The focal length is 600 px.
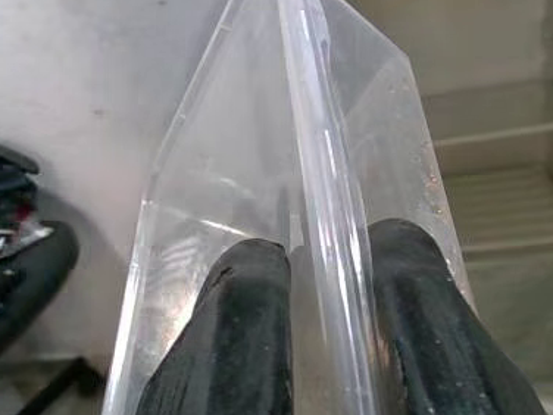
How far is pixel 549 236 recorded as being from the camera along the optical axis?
0.76m

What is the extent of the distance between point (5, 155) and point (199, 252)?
1.08 meters

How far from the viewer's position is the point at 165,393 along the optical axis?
6.4cm

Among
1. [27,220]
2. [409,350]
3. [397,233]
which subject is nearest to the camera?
[409,350]

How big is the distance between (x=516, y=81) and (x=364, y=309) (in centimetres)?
91.7

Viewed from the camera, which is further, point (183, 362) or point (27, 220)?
point (27, 220)

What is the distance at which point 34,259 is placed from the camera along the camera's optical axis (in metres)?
1.01

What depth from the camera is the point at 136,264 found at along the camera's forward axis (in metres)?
0.16

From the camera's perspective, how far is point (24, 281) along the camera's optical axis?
0.96 m

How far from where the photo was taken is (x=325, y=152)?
90 millimetres

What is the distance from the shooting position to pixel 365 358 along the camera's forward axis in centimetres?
7.2

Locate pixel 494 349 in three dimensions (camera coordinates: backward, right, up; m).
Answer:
(-0.064, 0.024, -0.015)

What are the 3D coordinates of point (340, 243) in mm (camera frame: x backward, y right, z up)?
(-81, 9, -5)

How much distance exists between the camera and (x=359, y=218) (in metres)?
0.09

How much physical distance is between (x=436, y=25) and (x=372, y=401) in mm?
894

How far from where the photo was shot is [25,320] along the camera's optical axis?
0.93 meters

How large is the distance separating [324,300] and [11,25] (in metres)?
1.17

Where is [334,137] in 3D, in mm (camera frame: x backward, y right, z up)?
(-91, 9, 11)

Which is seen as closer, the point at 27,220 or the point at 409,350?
the point at 409,350

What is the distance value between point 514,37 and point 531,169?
0.671 feet

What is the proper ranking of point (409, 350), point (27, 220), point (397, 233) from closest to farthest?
1. point (409, 350)
2. point (397, 233)
3. point (27, 220)

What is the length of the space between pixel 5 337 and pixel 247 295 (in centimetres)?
92.8
